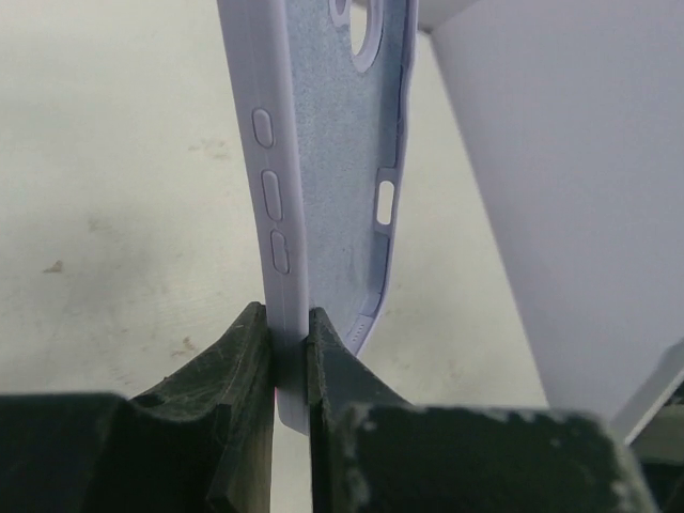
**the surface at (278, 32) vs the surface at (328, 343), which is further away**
The surface at (328, 343)

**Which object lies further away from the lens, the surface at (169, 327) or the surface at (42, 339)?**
The surface at (169, 327)

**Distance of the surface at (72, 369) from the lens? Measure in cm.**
~24.3 cm

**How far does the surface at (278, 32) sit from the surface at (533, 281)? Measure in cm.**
~78.2 cm

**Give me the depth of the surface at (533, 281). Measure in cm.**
~78.7 cm

